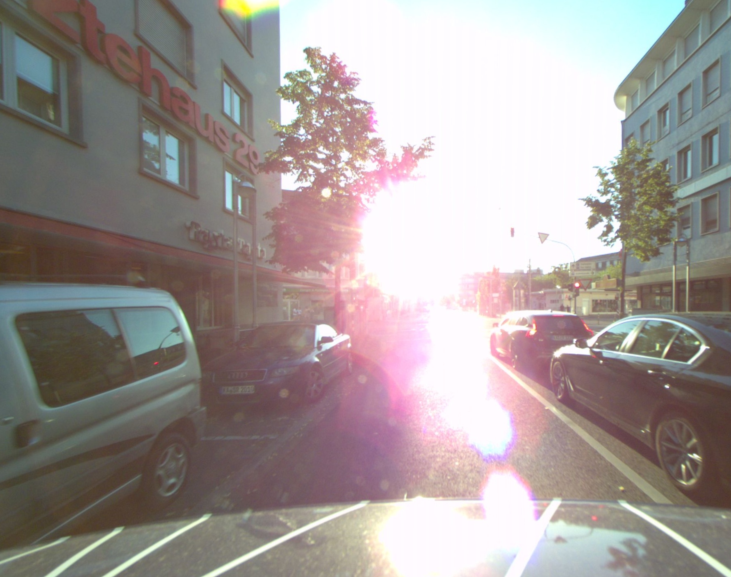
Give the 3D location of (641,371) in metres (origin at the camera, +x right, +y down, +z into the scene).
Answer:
(2.98, 0.89, 3.51)

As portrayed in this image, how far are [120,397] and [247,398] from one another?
110 inches

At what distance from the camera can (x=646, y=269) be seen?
20.3 metres

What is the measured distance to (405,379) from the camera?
8698mm

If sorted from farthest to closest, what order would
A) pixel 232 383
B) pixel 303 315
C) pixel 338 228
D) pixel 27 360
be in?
pixel 303 315 > pixel 338 228 > pixel 232 383 > pixel 27 360

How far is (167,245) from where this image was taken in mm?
10480

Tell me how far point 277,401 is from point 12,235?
3905 mm

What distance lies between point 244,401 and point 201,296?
7441 mm

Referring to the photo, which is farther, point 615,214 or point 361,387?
point 615,214

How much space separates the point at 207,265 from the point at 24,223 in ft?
11.7

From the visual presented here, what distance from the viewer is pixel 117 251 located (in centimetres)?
775

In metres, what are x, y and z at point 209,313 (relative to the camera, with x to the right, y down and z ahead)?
(-4.60, 0.80, 12.48)

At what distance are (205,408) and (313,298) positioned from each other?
121 ft

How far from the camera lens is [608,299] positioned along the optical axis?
52659 mm

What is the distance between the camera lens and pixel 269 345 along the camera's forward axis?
7221mm

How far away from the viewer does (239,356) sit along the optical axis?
7.13 meters

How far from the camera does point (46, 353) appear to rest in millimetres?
2532

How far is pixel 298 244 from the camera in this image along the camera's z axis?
40.3 ft

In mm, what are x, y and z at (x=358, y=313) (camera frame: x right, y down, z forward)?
(-113, 984, 14227)

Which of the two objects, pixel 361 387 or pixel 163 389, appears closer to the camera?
pixel 163 389

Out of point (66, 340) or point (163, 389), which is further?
point (163, 389)

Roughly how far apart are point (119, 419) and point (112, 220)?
7.42 metres

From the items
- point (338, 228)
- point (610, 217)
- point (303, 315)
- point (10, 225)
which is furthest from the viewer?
point (303, 315)
